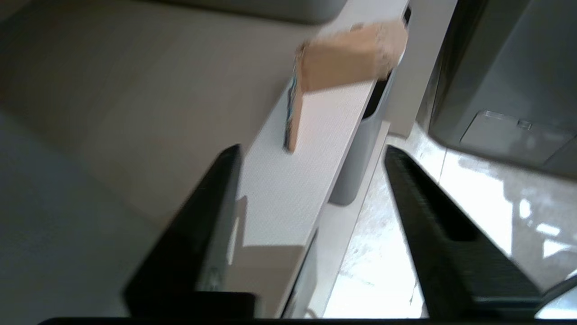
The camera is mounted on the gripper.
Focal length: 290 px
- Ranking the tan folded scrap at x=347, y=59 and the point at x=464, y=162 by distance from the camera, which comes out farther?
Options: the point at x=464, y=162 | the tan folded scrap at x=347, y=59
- the point at x=464, y=162
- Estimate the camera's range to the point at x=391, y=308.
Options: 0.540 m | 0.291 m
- 0.540 m
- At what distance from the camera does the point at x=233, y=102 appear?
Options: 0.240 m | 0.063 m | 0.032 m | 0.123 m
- 0.240 m
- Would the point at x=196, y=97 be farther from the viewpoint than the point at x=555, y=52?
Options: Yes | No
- No
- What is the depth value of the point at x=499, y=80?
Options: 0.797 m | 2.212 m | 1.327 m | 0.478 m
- 0.478 m
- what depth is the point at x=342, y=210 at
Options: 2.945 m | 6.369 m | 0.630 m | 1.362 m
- 0.630 m
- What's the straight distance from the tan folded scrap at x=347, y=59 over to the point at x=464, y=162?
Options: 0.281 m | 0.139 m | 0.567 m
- 0.567 m
